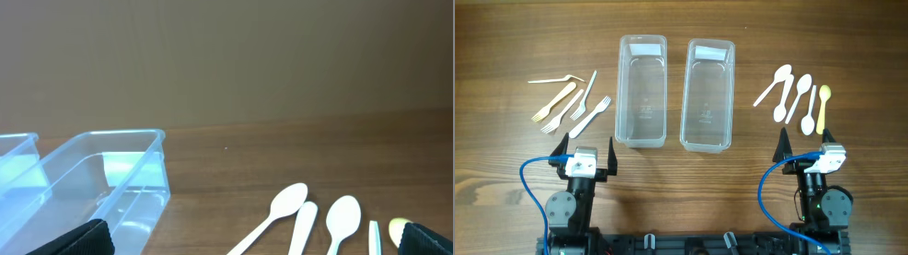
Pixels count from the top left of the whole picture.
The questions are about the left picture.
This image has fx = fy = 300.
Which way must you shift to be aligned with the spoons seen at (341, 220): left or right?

Pretty sure it's right.

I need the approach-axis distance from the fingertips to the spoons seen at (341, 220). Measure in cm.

It's 19.5 cm.

